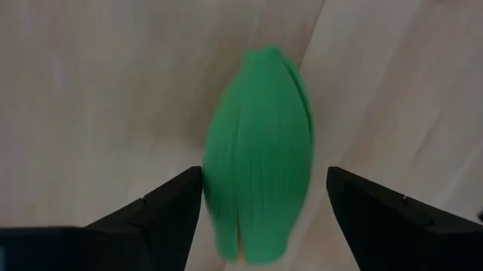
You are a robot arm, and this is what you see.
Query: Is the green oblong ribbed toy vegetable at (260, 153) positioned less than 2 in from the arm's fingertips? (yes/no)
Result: yes
